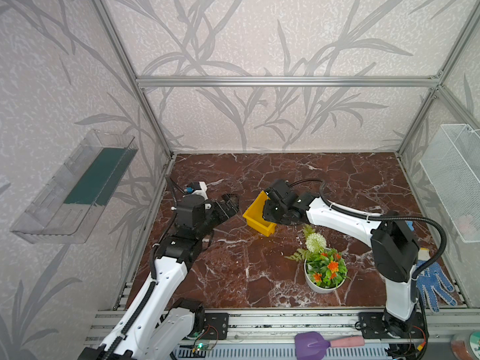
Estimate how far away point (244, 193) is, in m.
1.09
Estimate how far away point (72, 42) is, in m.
0.69
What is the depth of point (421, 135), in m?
1.12
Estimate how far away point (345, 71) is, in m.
0.96
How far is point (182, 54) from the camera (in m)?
0.90
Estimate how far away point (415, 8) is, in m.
0.80
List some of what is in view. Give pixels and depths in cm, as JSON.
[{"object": "potted artificial flowers", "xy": [326, 267], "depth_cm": 68.5}, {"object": "purple pink toy spatula", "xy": [311, 346], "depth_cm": 70.6}]
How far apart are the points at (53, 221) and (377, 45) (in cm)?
113.8
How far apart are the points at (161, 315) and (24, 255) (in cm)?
37.8
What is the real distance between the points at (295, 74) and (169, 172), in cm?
73.5
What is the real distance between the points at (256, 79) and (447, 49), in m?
0.71
